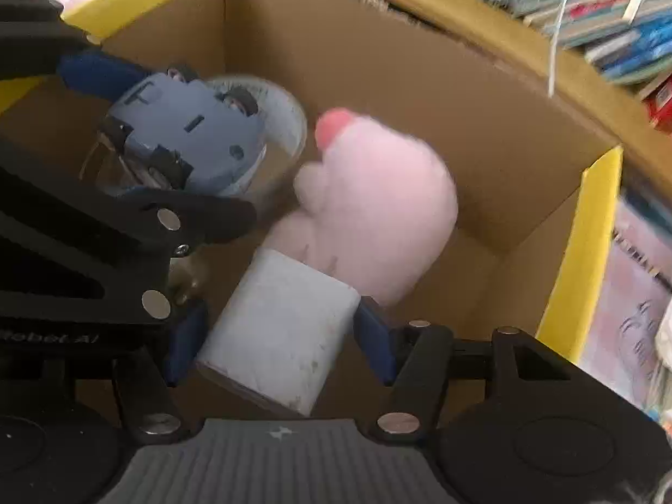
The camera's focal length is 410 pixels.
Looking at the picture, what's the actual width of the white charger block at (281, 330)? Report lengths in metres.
0.039
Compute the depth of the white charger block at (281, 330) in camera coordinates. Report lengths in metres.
0.123
